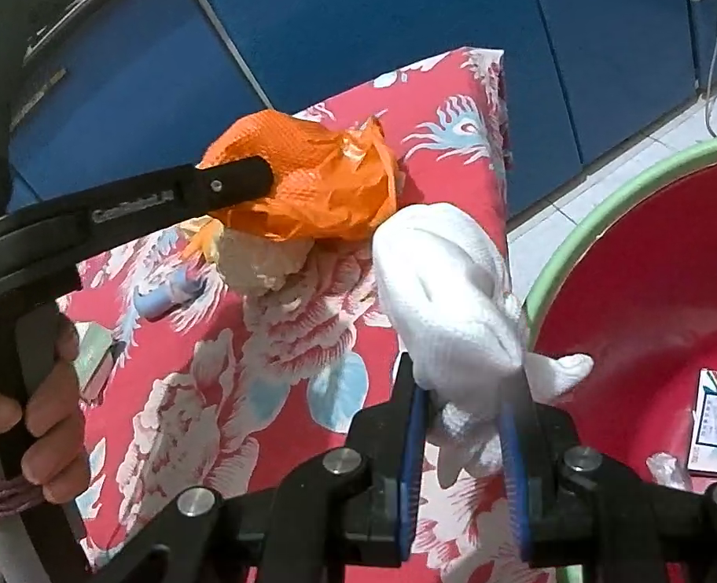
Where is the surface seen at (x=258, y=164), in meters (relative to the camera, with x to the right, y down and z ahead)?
(-0.048, -0.057, 0.215)

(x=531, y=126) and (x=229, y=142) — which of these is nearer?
(x=229, y=142)

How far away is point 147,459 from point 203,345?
7.9 cm

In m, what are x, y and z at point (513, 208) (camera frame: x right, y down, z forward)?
(0.308, -0.164, 0.920)

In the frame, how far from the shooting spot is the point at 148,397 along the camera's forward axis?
286mm

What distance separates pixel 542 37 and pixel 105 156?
736mm

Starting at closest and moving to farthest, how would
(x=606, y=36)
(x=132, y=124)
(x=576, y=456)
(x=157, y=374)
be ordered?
(x=576, y=456) → (x=157, y=374) → (x=132, y=124) → (x=606, y=36)

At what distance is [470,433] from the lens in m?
0.113

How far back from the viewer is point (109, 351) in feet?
1.095

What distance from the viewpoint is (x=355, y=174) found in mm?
232

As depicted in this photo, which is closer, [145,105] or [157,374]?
[157,374]

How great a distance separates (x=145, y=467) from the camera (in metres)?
0.251

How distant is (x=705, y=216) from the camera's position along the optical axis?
222mm

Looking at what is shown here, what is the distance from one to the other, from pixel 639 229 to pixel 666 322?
106 millimetres

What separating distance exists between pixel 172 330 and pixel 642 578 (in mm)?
314

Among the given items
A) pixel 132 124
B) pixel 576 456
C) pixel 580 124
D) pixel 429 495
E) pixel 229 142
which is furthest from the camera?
pixel 580 124

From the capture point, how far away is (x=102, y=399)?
31.9 cm

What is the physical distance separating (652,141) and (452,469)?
105.5 centimetres

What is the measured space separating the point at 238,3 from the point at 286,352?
0.541 meters

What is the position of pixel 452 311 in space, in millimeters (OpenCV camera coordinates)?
(17, 4, 88)

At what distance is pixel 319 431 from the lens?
0.663 feet

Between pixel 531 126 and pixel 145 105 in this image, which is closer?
pixel 145 105

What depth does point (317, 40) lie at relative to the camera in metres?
0.625
